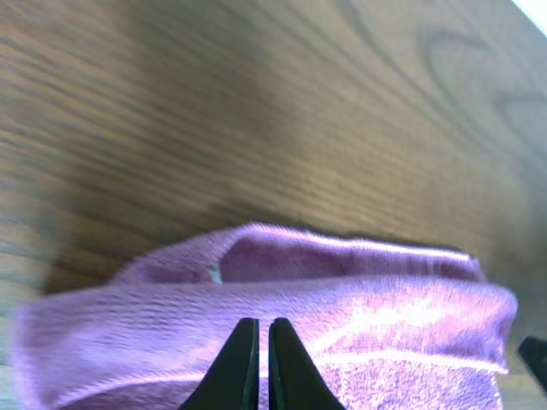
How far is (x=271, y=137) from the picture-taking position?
196 mm

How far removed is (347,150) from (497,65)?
0.200 metres

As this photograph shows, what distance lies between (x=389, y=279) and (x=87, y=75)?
195mm

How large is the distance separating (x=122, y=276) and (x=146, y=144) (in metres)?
0.057

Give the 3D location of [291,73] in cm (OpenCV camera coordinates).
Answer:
(1.0, -7.2, 20.3)

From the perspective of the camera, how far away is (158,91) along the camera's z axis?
163mm

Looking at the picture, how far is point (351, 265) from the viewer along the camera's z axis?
0.731ft

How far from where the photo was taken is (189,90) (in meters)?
0.171

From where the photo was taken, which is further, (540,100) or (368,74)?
(540,100)

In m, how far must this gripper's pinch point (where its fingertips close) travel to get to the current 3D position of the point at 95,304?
0.077

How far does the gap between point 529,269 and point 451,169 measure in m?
0.153

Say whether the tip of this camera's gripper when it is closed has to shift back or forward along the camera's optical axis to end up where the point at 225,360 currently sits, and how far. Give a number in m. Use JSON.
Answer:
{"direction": "back", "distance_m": 0.026}

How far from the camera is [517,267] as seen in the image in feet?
1.118

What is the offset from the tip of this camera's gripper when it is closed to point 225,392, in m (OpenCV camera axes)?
(-0.004, -0.004, -0.037)

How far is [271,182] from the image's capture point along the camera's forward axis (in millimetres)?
196

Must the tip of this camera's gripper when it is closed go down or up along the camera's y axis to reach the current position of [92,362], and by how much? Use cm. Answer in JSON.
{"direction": "down", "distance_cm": 2.6}

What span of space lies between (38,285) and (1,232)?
0.023 meters

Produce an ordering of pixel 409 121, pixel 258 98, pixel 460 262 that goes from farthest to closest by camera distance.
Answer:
pixel 460 262
pixel 409 121
pixel 258 98

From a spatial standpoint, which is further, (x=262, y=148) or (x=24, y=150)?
(x=262, y=148)

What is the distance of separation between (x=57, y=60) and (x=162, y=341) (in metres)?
0.118

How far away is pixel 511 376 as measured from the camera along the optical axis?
1.093 feet

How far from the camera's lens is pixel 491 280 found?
0.316 metres

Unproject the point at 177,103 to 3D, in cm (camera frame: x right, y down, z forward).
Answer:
(-4.4, -4.7, 16.8)

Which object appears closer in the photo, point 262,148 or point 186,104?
point 186,104

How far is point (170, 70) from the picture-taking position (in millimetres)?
166

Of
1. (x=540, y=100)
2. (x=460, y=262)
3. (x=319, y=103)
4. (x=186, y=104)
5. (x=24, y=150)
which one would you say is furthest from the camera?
(x=540, y=100)

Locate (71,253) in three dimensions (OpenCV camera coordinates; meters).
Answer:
(-0.080, 0.019, 0.143)
